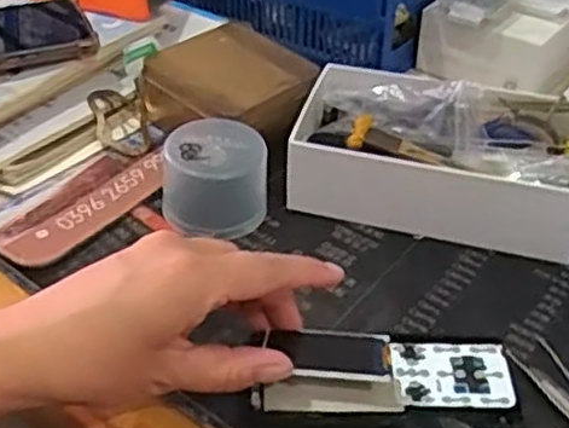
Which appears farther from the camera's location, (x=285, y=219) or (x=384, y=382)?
(x=285, y=219)

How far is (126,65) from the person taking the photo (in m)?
0.57

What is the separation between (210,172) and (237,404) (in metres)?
0.14

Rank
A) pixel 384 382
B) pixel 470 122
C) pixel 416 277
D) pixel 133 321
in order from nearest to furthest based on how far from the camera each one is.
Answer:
pixel 133 321 → pixel 384 382 → pixel 416 277 → pixel 470 122

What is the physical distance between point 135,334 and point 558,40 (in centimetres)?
41.0

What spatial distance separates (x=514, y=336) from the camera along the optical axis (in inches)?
17.05

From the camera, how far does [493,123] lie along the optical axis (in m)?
0.51

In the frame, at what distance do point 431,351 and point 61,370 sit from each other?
0.18m

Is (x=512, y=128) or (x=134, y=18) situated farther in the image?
(x=134, y=18)

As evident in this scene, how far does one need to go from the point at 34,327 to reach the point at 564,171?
0.994ft

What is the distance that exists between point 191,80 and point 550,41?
0.26 meters

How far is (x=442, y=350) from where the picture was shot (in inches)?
15.99

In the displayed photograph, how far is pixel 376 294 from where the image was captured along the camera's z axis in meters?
0.46

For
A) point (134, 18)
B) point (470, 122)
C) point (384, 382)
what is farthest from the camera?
point (134, 18)

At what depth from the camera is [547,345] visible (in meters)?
0.43

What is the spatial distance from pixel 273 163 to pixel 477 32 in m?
0.19

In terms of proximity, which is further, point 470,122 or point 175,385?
point 470,122

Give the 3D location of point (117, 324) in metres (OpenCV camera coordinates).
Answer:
(-0.069, 0.045, 0.331)

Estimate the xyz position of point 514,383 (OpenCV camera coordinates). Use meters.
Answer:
(0.107, 0.079, 0.396)

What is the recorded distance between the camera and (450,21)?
604 millimetres

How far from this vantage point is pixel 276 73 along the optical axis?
553 millimetres

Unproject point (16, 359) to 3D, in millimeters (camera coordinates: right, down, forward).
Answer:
(-109, 59, 325)

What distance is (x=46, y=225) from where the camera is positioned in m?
0.48
